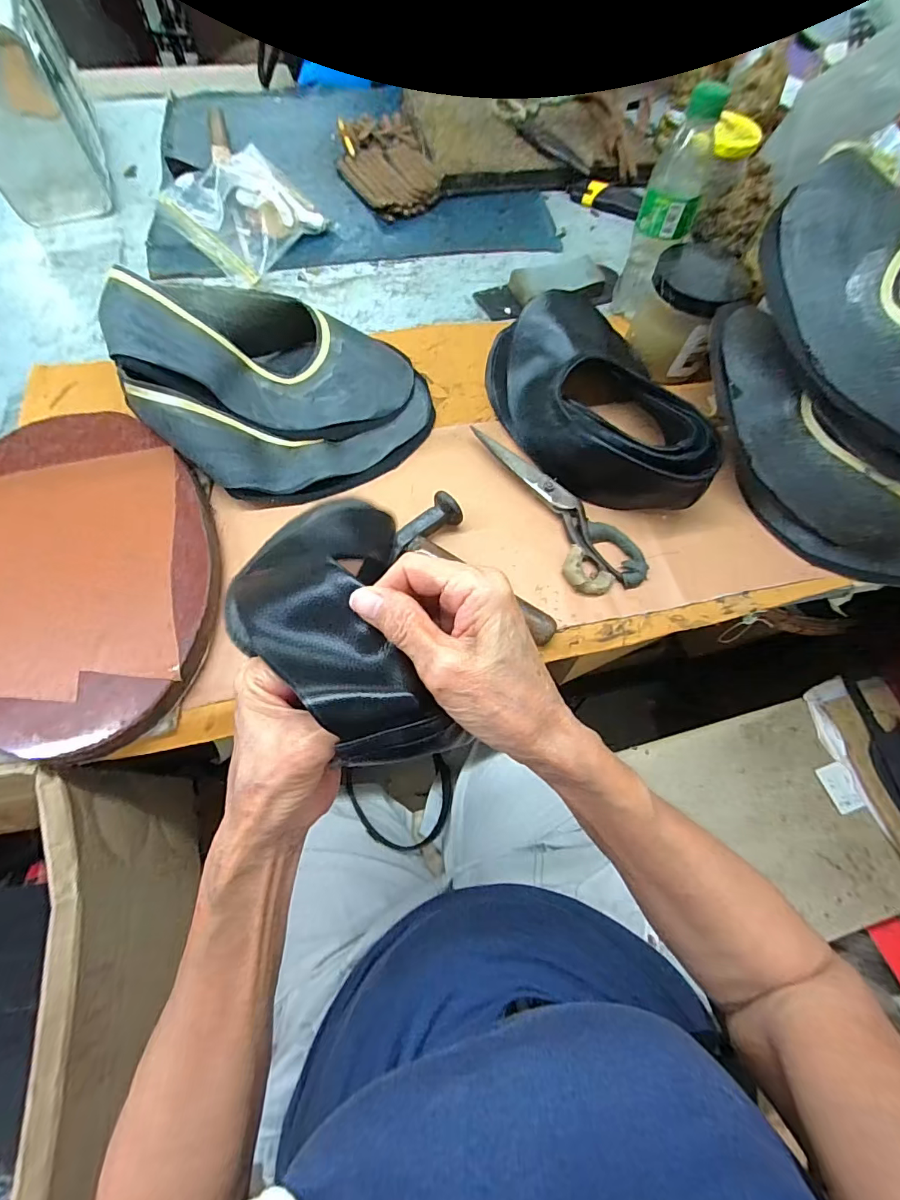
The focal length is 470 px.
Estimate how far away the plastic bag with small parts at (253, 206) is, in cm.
55.9
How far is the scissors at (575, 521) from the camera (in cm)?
42.7
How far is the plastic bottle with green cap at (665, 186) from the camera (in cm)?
46.8
